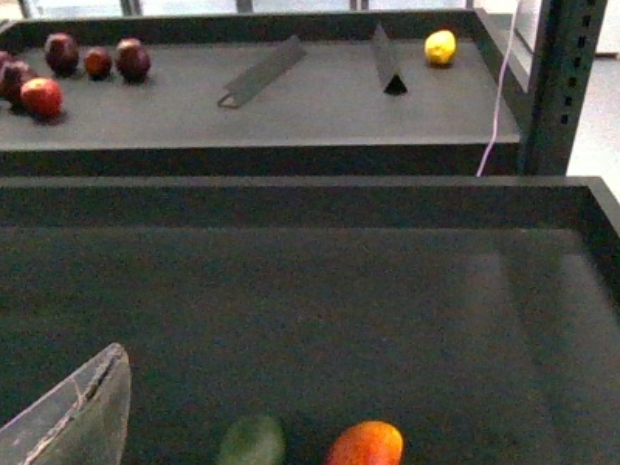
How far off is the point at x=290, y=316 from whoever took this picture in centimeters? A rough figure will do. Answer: 71 centimetres
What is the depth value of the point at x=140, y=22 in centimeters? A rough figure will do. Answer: 155 centimetres
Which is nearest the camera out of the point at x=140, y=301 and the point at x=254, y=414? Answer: The point at x=254, y=414
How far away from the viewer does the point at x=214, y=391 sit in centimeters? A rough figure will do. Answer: 61 centimetres
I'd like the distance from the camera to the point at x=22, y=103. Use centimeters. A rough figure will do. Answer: 125 centimetres
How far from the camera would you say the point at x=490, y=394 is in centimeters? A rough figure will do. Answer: 60 centimetres
